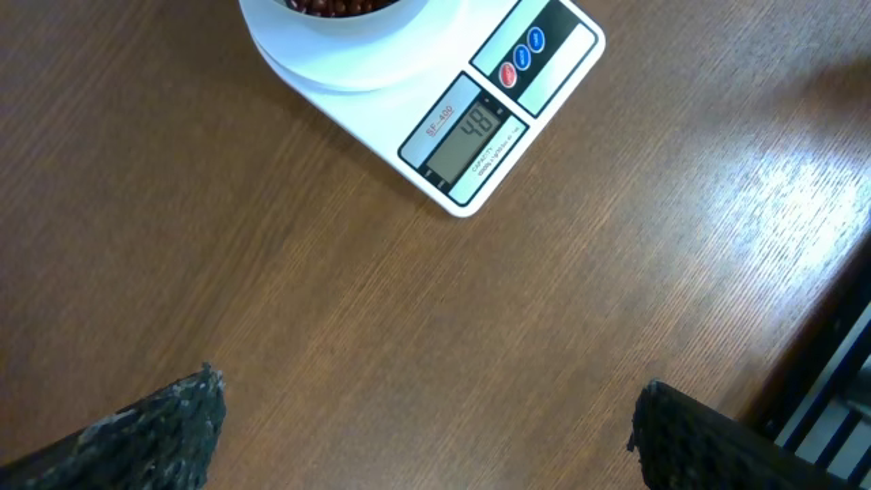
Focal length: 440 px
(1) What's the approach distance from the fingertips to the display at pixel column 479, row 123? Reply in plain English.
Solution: Roughly 21.5 cm ahead of the tips.
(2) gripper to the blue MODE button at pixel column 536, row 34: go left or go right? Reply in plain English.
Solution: I'd say right.
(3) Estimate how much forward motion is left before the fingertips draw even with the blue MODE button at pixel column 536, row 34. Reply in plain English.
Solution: 24.0 cm more.
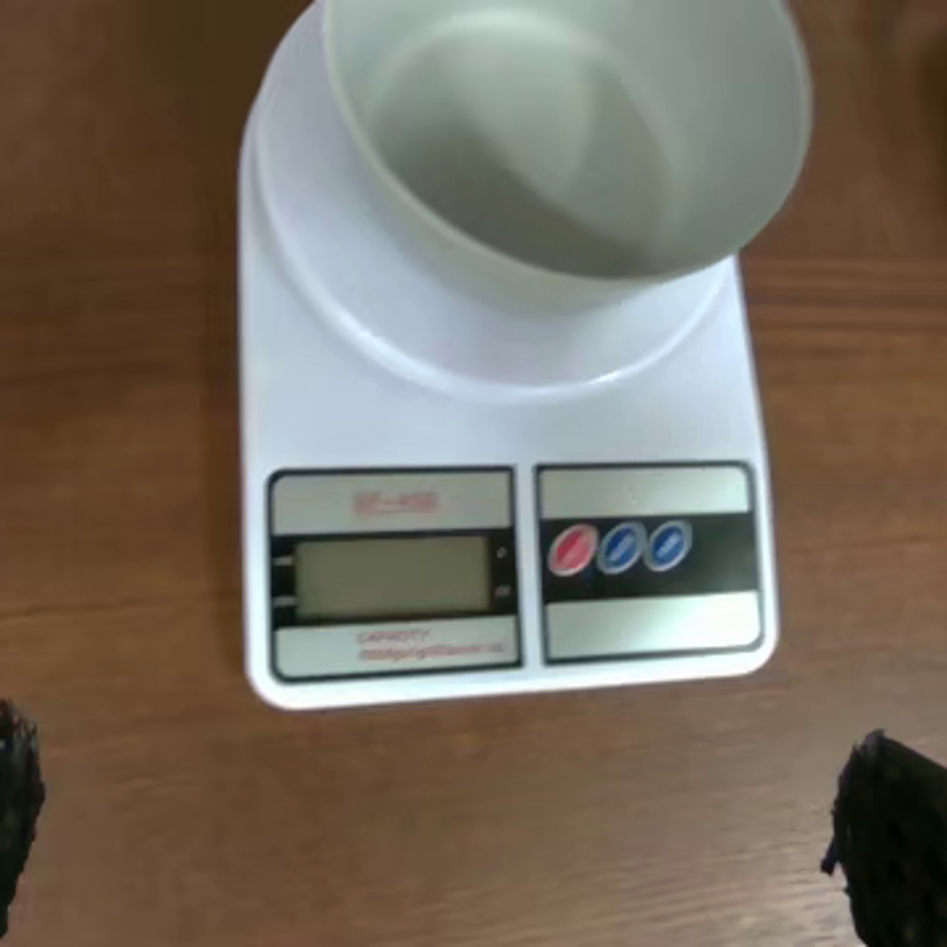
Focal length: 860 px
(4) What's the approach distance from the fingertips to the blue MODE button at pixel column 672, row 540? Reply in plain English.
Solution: Roughly 14.5 cm ahead of the tips.
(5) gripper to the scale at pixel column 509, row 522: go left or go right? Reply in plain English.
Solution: I'd say right.
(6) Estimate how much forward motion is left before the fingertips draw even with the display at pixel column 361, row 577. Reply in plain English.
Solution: 12.3 cm more.
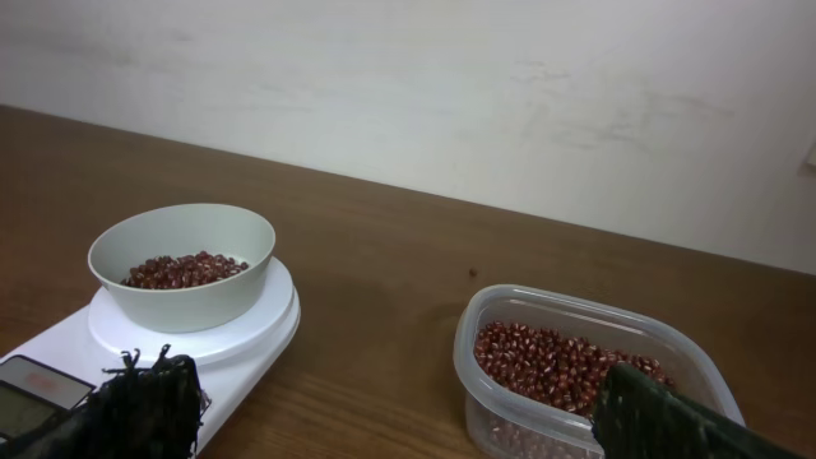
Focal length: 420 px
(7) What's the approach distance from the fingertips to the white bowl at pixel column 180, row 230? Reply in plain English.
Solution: Roughly 23.6 cm ahead of the tips.
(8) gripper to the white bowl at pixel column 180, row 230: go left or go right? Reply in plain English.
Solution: I'd say left.
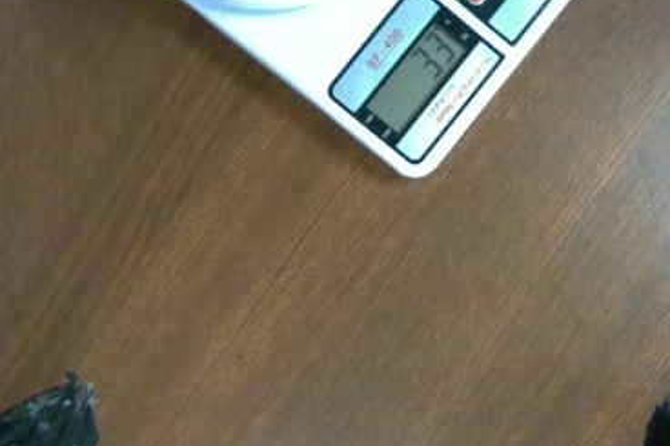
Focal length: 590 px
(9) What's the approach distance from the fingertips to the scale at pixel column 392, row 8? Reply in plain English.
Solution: Roughly 22.2 cm ahead of the tips.
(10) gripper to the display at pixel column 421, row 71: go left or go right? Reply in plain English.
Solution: I'd say right.
